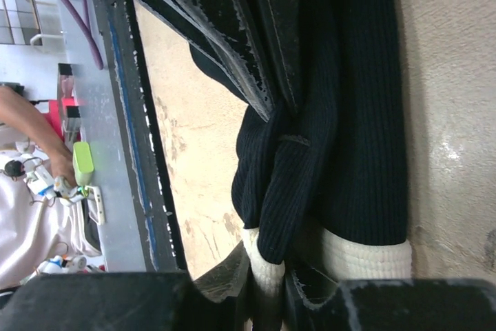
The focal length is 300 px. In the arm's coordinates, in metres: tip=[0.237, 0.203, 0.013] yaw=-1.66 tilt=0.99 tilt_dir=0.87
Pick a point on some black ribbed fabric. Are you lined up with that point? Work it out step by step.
Black ribbed fabric: pixel (321, 165)
Spot straight below the gripper: (284, 235)
Gap right in the picture: about 0.041 m
Gap up in the picture: about 0.047 m
Picture right, in the arm's axes = (cos(yaw), sin(yaw)) = (cos(-1.66), sin(-1.66)) = (-0.089, -0.996)
Picture up, in the arm's axes = (-sin(yaw), cos(yaw)) = (0.996, -0.089)
Move = gap right * picture right + gap up * picture up = 0.041 * (-0.089, -0.996) + 0.047 * (0.996, -0.089) = (0.043, -0.045) m
Target = tip + move = (0.237, 0.203) + (0.043, -0.045) = (0.280, 0.158) m
Length of the move = sqrt(0.043^2 + (-0.045)^2) = 0.062 m
Lined up (within 0.02 m)? 0.062 >= 0.02, so no
